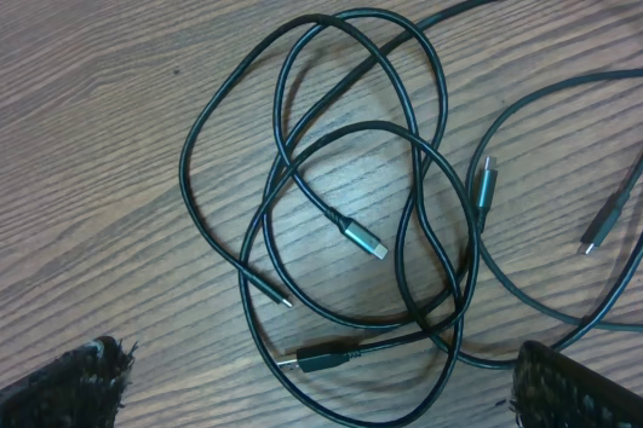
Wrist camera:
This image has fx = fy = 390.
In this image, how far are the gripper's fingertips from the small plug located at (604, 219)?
20.0 centimeters
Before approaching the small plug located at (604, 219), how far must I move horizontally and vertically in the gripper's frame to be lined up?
right: 15.4 centimeters / down: 2.1 centimeters
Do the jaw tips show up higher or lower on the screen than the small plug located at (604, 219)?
lower
